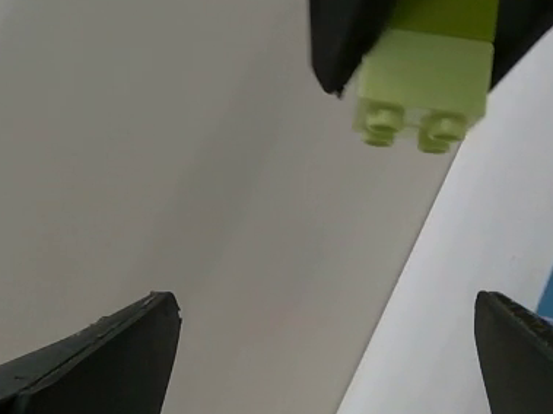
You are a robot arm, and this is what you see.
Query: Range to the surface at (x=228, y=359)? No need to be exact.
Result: It's roughly 0.60m from the lens.
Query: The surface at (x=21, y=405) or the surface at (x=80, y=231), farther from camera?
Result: Probably the surface at (x=80, y=231).
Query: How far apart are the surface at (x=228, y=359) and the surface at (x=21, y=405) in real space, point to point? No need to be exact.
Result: Somewhere around 0.53m.
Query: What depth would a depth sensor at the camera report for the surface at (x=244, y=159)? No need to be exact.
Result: Its depth is about 0.60m.
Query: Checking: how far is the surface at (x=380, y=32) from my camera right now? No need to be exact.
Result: The depth is 0.14m.
